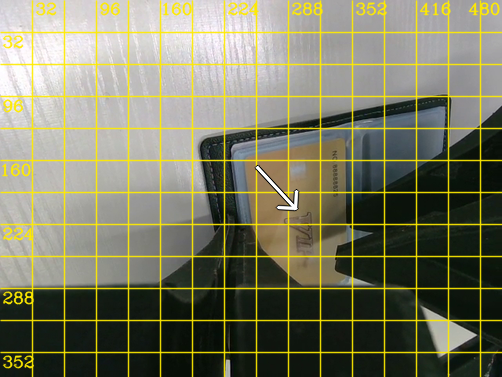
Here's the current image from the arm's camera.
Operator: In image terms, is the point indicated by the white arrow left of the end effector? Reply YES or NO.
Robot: NO
